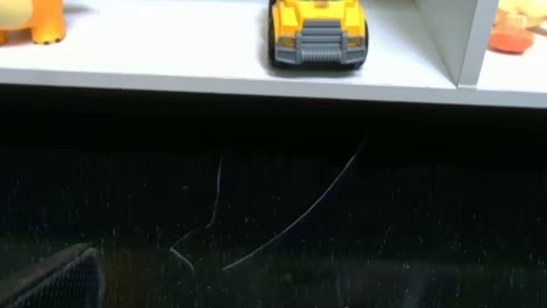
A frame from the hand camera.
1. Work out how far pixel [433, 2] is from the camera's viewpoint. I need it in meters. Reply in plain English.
Roughly 0.352 m.
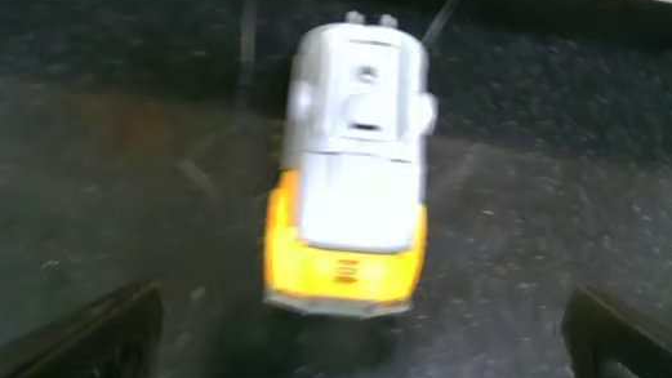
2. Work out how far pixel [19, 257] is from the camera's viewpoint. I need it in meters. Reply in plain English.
Roughly 0.176 m.
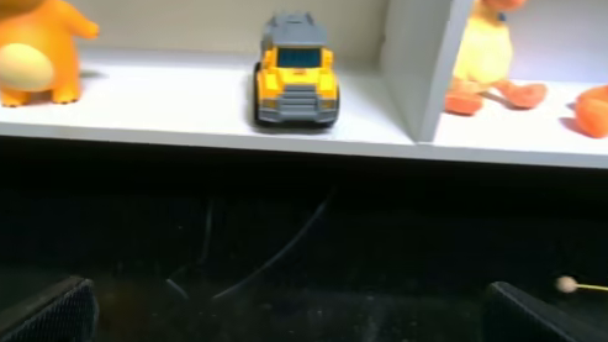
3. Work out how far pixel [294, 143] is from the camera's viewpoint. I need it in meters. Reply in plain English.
Roughly 0.296 m.
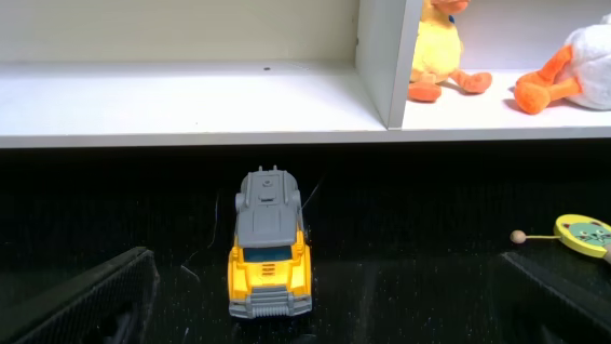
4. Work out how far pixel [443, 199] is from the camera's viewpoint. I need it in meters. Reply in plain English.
Roughly 0.371 m.
